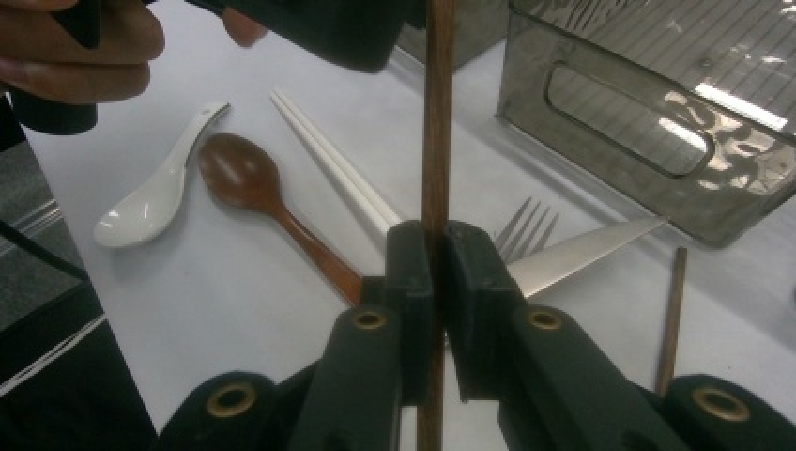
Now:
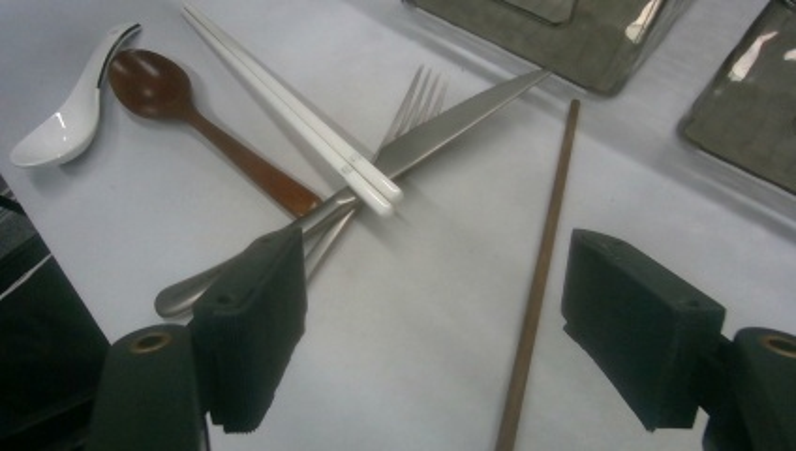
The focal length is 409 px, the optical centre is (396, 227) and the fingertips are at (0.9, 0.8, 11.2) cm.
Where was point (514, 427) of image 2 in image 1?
out of view
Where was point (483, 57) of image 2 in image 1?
[581, 186]
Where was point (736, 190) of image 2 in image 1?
out of view
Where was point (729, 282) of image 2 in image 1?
out of view
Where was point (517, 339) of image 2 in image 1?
out of view
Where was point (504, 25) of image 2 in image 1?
[610, 162]
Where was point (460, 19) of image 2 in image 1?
[560, 146]
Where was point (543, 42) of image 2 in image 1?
[653, 186]
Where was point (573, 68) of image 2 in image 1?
[683, 216]
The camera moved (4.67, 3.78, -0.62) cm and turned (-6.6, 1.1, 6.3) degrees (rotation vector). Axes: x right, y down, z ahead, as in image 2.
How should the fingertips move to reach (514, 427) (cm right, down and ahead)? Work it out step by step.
Same point in image 1: out of view, so can't triangulate
Estimated depth ≈ 16.3 cm
Right of the camera = (x − centre x) × depth ÷ focal length = (514 − 396) × 16.3 ÷ 409 = 4.7 cm
Down from the camera = (y − centre y) × depth ÷ focal length = (427 − 227) × 16.3 ÷ 409 = 8.0 cm
From the fingertips = (right, down, depth) − fingertips = (4.7, 8.0, 16.3) − (0.9, 0.8, 11.2) = (3.8, 7.2, 5.1) cm
If I closed now, would that point be between the fingertips? no
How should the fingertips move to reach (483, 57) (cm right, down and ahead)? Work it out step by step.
Same point in image 1: (581, 186)
Lens distortion: small
With the camera's turn undone = (581, 186) rotated by (6.6, -1.1, -6.3) degrees = (567, 118)
Shift in x = 567 − 483 = 84 px
Pixels from centre = 567 − 396 = 171 px
Depth = (focal length × move right − pixels from centre × move ahead) ÷ shift = (409 × 4.67 − 171 × (-0.62)) ÷ 84 = (1910.03 − (-106.02)) ÷ 84 = 2016.05 ÷ 84 = 24.0 cm
Right of the camera = (x − centre x) × depth ÷ focal length = (483 − 396) × 24.0 ÷ 409 = 5.1 cm
Down from the camera = (y − centre y) × depth ÷ focal length = (57 − 227) × 24.0 ÷ 409 = -10.0 cm
From the fingertips = (right, down, depth) − fingertips = (5.1, -10.0, 24.0) − (0.9, 0.8, 11.2) = (4.2, -10.8, 12.8) cm
If I closed now, would that point be between the fingertips? no
